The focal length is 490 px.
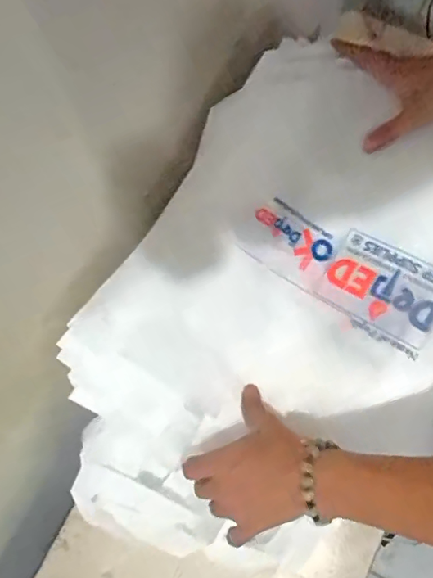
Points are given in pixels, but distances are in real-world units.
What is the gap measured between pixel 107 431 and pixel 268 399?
0.16 metres

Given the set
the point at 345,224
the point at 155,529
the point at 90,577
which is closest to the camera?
the point at 155,529

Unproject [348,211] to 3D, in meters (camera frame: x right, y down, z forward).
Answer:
(0.150, -0.085, 0.544)

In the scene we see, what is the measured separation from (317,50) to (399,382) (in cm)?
37.3

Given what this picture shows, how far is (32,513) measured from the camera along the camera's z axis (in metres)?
0.66

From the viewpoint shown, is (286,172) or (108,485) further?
(286,172)

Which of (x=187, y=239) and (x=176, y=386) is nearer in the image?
(x=176, y=386)

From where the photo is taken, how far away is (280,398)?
1.643ft

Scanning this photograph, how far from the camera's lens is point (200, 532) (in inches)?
19.12

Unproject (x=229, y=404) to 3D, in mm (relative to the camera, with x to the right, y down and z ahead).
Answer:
(16, 123, 504)

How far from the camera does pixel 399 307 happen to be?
1.645 feet

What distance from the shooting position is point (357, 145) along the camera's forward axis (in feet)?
1.80

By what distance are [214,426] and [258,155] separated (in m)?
0.30

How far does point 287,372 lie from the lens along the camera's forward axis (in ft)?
1.67

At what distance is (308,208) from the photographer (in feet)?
1.81

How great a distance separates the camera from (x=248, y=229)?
0.55 meters

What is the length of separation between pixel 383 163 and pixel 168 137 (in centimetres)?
24.3

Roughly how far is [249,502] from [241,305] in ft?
0.66

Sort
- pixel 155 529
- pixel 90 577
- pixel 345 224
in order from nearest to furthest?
pixel 155 529 < pixel 345 224 < pixel 90 577

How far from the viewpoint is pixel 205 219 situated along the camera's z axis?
1.804 ft

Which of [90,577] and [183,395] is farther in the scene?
[90,577]

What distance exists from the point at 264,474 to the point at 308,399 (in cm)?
11.2

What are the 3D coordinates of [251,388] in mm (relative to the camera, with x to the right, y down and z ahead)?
(40, 107, 509)
